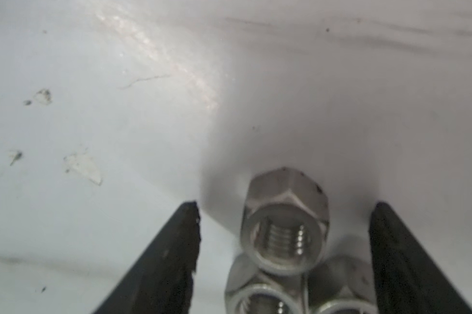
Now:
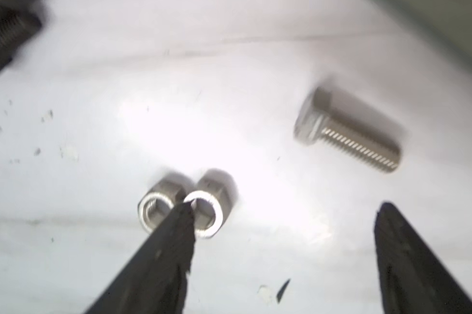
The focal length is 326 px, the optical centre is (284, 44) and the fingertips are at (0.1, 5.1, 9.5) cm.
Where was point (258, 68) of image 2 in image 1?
out of view
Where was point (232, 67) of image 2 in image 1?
[464, 88]
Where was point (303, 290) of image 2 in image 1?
out of view
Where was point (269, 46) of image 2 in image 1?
out of view
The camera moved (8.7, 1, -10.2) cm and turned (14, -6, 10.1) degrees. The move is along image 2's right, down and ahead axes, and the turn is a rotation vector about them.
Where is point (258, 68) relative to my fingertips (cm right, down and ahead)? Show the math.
Match in image 1: out of view, so can't triangulate
Depth: about 17.7 cm
Right of the camera = (x - centre x) * depth / focal length = (258 - 284) * 17.7 / 326 = -1.4 cm
Down from the camera = (y - centre y) * depth / focal length = (68 - 44) * 17.7 / 326 = 1.3 cm
From the fingertips = (right, down, depth) - fingertips = (-1.4, 1.3, 17.7) - (0.1, 5.1, 9.5) = (-1.5, -3.8, 8.2) cm
Would closing now pinch that exact spot? no
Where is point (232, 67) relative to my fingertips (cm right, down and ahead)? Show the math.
Match in image 1: (464, 88)
Lens distortion: small
Without the rotation = (464, 88) rotated by (-14, 6, -10.1) degrees = (537, 139)
Disparity in x = 537 - 232 = 305 px
Pixels from centre = 537 - 284 = 253 px
Depth = (focal length * move right - pixels from centre * move ahead) / disparity = (326 * 8.7 - 253 * (-10.2)) / 305 = (2836.2 - (-2580.6)) / 305 = 5416.8 / 305 = 17.8 cm
Right of the camera = (x - centre x) * depth / focal length = (232 - 284) * 17.8 / 326 = -2.8 cm
Down from the camera = (y - centre y) * depth / focal length = (67 - 44) * 17.8 / 326 = 1.3 cm
From the fingertips = (right, down, depth) - fingertips = (-2.8, 1.3, 17.8) - (0.1, 5.1, 9.5) = (-2.9, -3.8, 8.3) cm
Would closing now pinch that exact spot? no
